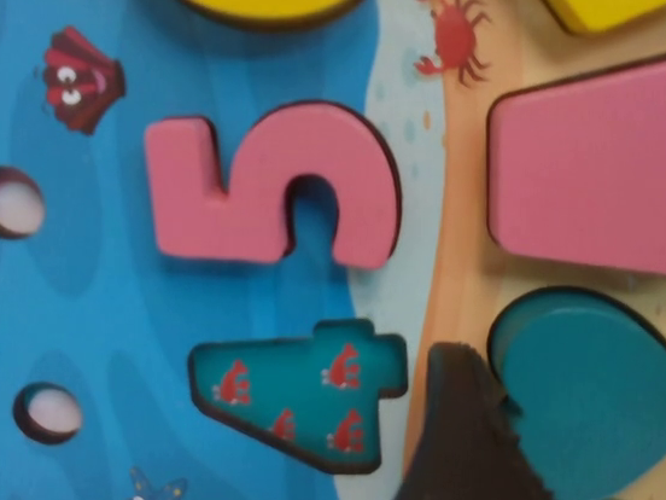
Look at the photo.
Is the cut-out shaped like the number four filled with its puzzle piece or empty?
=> Empty
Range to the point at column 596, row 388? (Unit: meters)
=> 0.118 meters
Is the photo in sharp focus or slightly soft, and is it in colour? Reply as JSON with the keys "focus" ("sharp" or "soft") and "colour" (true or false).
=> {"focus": "soft", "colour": true}
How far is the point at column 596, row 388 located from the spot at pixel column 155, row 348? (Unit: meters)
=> 0.074 meters
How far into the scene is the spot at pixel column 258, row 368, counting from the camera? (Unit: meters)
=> 0.129 meters
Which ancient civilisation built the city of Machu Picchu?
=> The Inca
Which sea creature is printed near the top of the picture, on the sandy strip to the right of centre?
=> It is a red crab.
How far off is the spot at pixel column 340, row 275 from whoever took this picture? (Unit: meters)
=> 0.122 meters
